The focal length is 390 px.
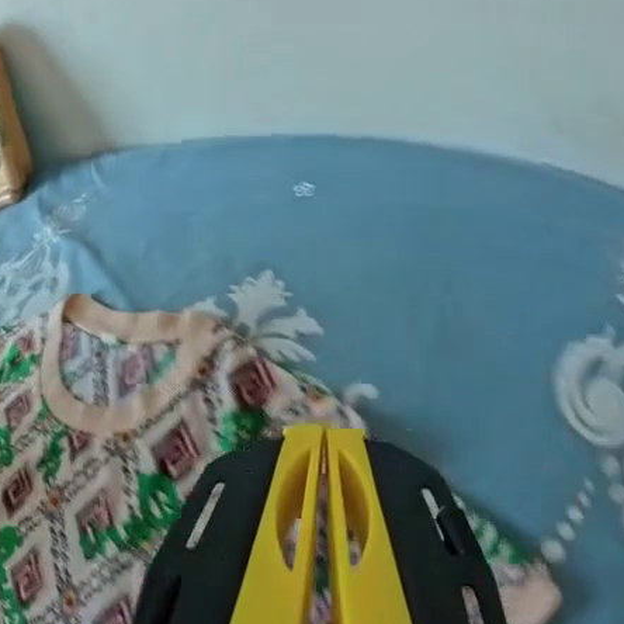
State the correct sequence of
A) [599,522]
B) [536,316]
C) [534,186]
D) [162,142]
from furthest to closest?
1. [162,142]
2. [534,186]
3. [536,316]
4. [599,522]

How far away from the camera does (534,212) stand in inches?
19.80

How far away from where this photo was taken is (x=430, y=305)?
1.372ft

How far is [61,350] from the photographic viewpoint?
18.36 inches

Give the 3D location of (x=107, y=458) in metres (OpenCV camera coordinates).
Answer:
(-0.214, 0.138, 0.355)

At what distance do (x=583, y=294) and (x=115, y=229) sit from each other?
26.68 inches

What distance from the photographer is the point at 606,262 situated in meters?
0.439

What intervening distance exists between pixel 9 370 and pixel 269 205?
0.437 meters

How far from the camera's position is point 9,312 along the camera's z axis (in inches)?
22.17

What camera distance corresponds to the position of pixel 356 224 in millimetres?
517

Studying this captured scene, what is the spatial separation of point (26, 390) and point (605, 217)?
0.839 metres

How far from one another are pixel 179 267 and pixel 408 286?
29.5 centimetres

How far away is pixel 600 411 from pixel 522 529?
0.149 meters

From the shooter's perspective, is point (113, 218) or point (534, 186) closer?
point (534, 186)

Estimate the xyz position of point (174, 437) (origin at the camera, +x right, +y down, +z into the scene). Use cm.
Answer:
(-13.6, 11.7, 35.9)

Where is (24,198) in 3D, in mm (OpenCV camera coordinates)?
(-698, -334, 847)

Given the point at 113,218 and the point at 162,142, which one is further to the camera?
the point at 162,142

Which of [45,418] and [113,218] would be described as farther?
[113,218]

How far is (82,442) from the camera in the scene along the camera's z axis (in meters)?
0.374

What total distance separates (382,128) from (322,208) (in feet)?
0.769

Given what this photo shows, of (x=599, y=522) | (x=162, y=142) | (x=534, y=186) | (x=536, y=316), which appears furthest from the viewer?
(x=162, y=142)

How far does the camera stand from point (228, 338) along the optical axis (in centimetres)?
42.1

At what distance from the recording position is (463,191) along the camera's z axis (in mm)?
541
